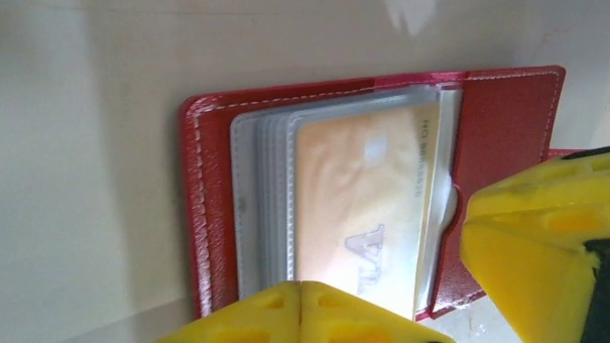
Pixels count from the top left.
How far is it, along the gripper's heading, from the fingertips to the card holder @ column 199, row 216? Approximately 0.006 meters
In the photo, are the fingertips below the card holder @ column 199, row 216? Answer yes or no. Yes
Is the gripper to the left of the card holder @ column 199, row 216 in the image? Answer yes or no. No
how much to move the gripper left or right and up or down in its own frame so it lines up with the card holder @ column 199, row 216 Left: 0.023 meters; up: 0.020 meters
